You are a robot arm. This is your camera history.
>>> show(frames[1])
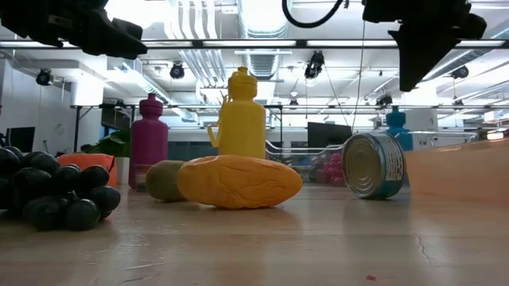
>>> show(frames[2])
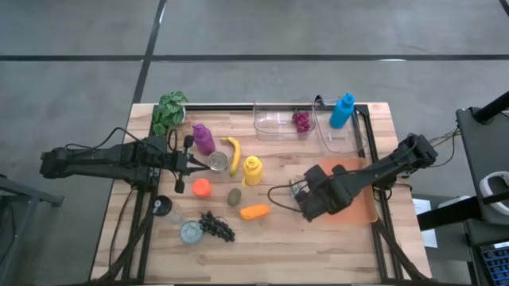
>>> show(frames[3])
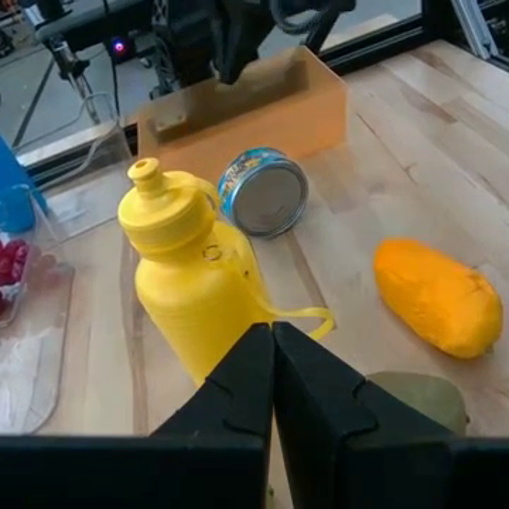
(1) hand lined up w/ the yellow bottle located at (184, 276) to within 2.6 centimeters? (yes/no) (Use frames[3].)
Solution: No.
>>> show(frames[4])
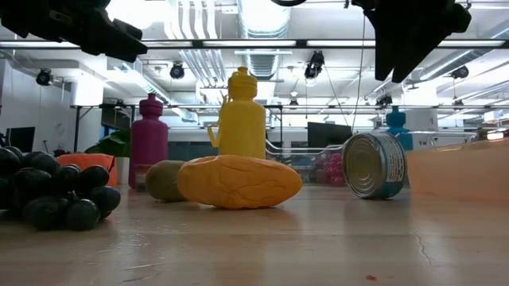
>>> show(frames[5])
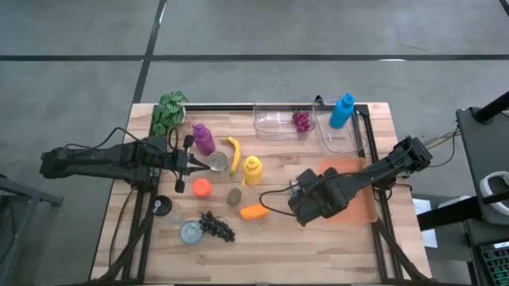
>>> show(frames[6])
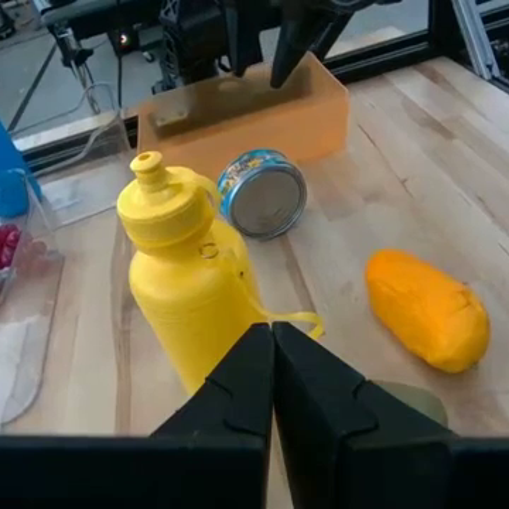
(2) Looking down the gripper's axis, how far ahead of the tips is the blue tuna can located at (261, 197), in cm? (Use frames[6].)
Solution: Close to 33.3 centimeters.
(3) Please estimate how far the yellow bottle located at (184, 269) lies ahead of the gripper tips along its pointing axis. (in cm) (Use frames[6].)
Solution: 13.1 centimeters ahead.
